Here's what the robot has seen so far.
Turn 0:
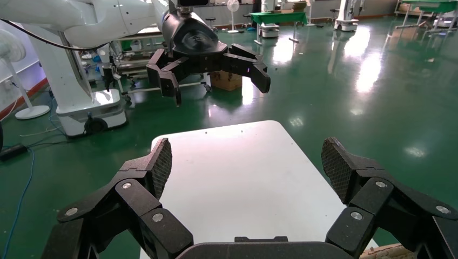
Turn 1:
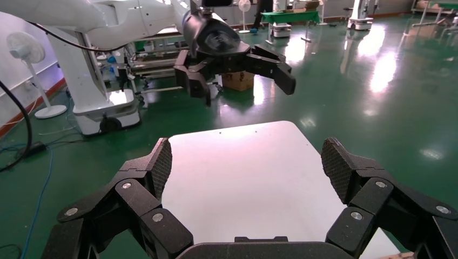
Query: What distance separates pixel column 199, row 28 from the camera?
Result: 0.32m
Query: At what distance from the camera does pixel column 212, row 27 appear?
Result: 0.32m
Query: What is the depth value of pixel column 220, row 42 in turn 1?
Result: 0.31m
